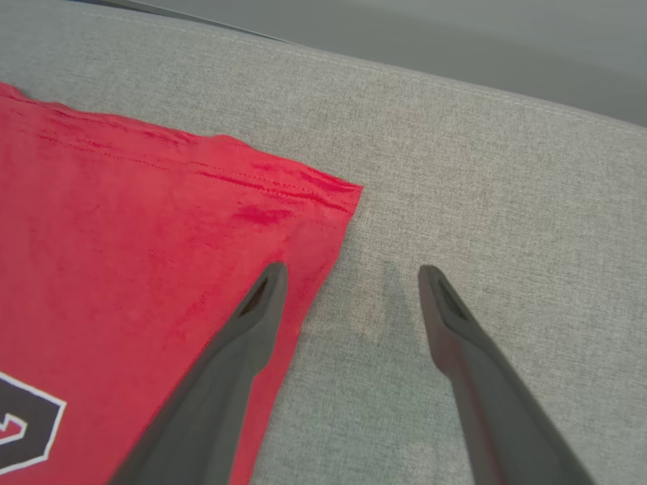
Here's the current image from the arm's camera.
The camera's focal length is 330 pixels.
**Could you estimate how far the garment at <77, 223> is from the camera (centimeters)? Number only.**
16.7

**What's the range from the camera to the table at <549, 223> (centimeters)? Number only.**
16.9

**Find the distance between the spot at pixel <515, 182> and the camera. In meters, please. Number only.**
0.172

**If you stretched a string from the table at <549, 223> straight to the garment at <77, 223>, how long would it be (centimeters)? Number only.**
24.1

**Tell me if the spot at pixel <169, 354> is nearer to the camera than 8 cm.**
No

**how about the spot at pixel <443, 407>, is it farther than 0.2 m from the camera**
No

